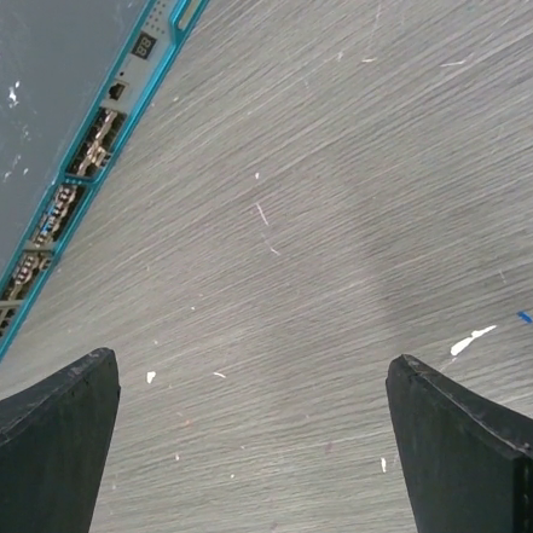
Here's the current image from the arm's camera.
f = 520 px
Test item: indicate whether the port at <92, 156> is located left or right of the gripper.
Left
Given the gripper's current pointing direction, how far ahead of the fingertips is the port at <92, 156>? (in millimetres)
248 mm
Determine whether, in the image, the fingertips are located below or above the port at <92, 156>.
Below
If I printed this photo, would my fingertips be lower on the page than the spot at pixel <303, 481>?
No
